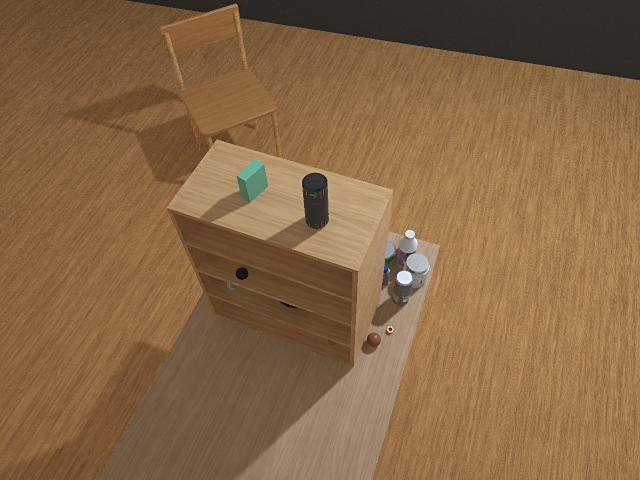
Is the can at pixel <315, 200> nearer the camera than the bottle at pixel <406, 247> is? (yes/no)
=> yes
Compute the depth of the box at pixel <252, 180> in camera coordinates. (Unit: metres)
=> approx. 1.17m
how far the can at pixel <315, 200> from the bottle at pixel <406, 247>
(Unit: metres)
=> approx. 0.63m
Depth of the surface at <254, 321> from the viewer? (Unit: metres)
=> approx. 1.62m
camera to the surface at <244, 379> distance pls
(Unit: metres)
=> approx. 1.53m
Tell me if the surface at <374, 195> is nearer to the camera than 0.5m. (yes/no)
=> no
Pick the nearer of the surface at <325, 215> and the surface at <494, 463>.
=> the surface at <325, 215>
